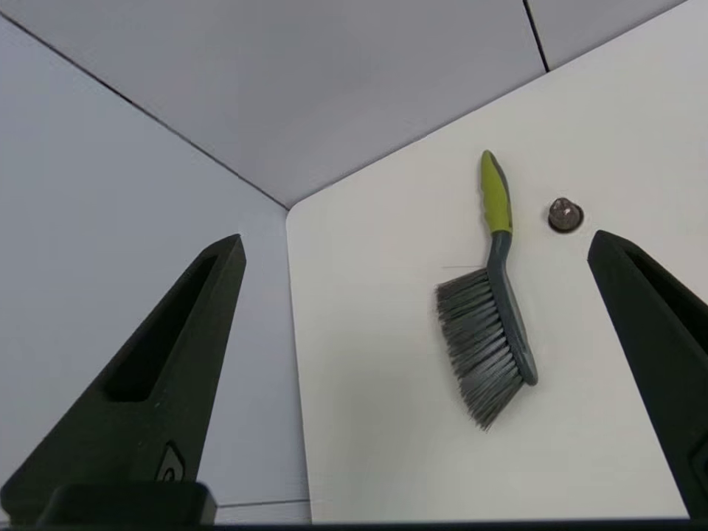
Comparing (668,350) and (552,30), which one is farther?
(552,30)

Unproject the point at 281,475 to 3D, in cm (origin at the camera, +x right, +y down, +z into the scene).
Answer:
(-7.8, 22.8, 51.8)

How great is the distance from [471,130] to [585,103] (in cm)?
13.6

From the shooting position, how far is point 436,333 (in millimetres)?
518

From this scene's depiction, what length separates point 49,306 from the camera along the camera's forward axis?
39.9 centimetres

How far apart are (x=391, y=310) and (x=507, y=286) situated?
0.481 feet

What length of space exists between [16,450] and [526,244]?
1.548 feet

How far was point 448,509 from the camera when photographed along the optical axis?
0.44 metres

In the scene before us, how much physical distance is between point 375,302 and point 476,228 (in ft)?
0.49

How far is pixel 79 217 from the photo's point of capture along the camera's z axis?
0.45 meters

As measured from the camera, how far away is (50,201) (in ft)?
1.43

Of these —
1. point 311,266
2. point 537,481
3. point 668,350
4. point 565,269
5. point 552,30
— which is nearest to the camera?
point 668,350

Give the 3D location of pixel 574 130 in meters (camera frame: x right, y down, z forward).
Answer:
(0.247, -0.151, 0.515)

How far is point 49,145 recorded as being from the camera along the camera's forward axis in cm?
45.6

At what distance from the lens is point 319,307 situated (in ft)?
2.05

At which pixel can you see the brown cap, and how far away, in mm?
[565, 214], 461 mm

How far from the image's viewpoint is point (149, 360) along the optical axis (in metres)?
0.09

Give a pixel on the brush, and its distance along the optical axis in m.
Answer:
(495, 294), 0.464 m

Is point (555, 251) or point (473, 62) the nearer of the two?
point (555, 251)
